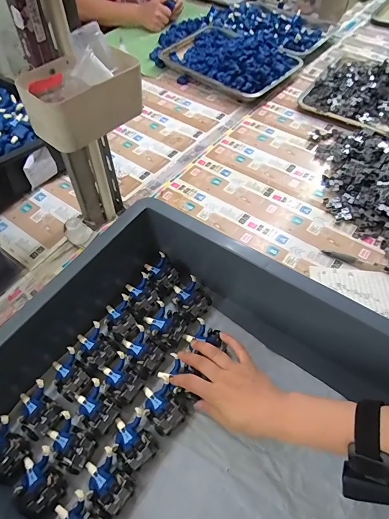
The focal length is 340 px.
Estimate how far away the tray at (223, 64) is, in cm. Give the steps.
Opposite edges: (160, 54), (303, 64)
True size: about 40.2 cm
Size in pixels = sqrt((303 - 160)^2 + (64 - 54)^2) = 143 px
Distance = focal length * true size / size in pixels = 340 * 40.2 / 143 = 95.6 cm
